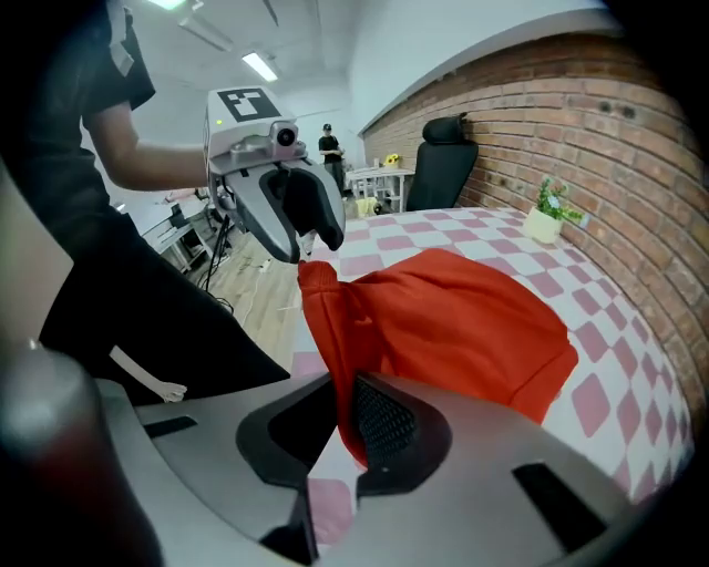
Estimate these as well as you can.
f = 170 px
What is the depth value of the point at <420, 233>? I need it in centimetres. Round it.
approximately 38 cm
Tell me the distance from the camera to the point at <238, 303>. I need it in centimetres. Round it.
approximately 155 cm
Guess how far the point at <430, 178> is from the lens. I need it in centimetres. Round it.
approximately 82 cm
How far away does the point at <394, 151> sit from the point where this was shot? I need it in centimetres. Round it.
approximately 159 cm
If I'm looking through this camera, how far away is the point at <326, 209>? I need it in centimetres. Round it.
approximately 15 cm
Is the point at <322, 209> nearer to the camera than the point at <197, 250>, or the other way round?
the point at <322, 209>
